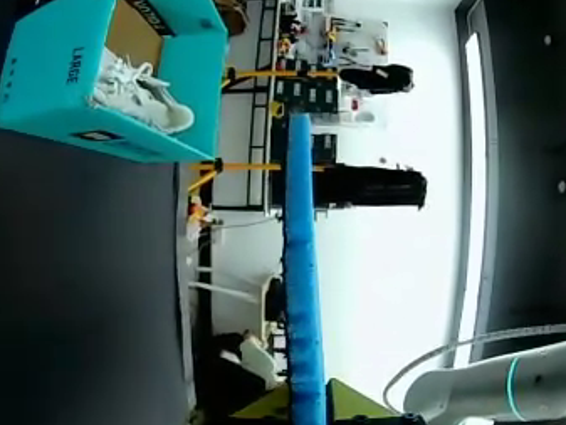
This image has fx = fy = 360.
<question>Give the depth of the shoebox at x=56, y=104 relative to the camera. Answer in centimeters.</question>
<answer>27.5</answer>
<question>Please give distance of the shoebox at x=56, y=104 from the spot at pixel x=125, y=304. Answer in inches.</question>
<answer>17.5</answer>
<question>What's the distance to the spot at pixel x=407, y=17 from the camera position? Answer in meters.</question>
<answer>3.156</answer>
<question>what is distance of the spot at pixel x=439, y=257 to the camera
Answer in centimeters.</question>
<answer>312.0</answer>
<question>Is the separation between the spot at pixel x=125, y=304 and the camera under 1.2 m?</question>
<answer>yes</answer>
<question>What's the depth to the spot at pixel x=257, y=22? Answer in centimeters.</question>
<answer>328.8</answer>
